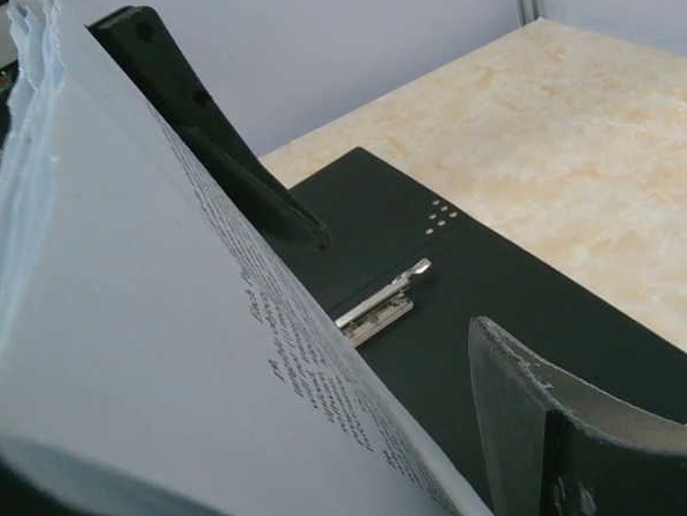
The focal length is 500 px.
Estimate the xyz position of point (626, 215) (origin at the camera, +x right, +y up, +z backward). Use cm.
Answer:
(24.0, 3.6, -40.4)

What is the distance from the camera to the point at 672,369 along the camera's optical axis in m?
0.297

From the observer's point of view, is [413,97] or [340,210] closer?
[340,210]

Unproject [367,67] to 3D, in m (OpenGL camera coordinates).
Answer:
(0.039, 0.292, -0.769)

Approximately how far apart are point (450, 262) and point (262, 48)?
0.452 meters

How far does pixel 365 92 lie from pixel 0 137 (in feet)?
2.184

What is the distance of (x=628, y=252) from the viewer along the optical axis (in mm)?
376

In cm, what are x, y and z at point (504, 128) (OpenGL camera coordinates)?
(18.8, 15.1, -56.9)

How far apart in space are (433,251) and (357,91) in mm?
417

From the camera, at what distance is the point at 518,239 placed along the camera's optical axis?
0.432 metres

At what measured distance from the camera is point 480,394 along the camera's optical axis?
0.131m

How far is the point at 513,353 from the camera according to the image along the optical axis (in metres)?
0.110

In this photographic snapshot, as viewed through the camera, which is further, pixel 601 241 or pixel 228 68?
pixel 228 68

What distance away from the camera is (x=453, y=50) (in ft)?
2.608

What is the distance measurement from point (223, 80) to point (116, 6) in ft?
0.491

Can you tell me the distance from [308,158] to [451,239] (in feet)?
0.963

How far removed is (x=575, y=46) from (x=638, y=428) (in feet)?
2.339

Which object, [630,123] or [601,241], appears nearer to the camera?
[601,241]

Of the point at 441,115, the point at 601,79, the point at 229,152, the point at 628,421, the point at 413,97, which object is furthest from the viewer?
the point at 413,97

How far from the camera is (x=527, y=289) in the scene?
388mm

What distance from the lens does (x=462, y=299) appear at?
0.405 metres

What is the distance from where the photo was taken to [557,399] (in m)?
0.084

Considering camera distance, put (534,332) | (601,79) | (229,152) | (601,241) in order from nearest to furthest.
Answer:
(229,152)
(534,332)
(601,241)
(601,79)
